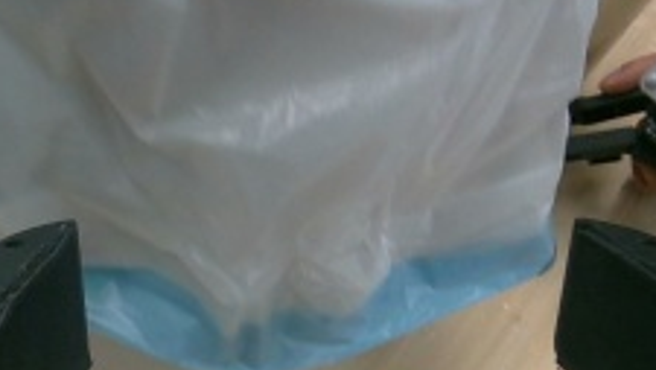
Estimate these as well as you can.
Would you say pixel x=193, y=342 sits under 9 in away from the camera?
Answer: Yes
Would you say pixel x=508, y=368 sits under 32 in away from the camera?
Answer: Yes
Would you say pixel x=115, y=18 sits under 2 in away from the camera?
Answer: No
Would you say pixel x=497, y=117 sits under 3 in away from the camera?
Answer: No
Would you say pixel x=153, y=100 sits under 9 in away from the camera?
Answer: Yes
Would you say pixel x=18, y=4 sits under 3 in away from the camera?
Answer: No
